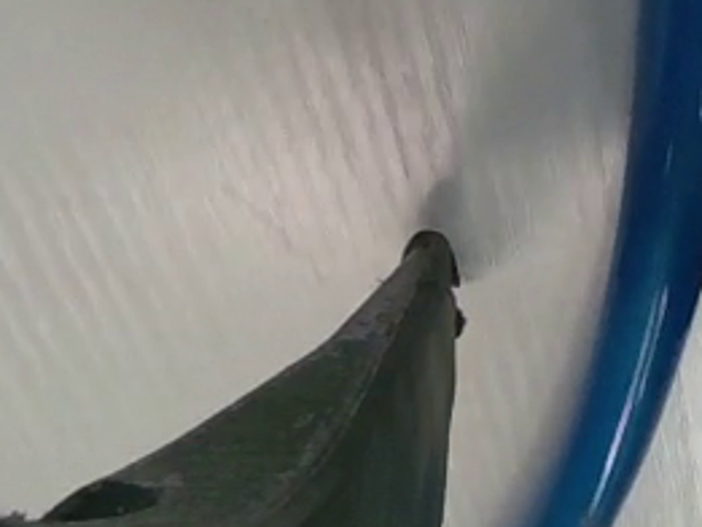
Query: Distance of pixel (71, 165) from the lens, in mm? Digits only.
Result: 162
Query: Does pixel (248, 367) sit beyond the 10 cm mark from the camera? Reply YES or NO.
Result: YES
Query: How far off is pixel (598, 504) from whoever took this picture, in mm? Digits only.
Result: 166
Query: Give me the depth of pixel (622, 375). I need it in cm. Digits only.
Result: 14.9
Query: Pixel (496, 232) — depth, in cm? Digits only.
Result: 15.0
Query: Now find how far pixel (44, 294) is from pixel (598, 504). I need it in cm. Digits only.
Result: 8.4
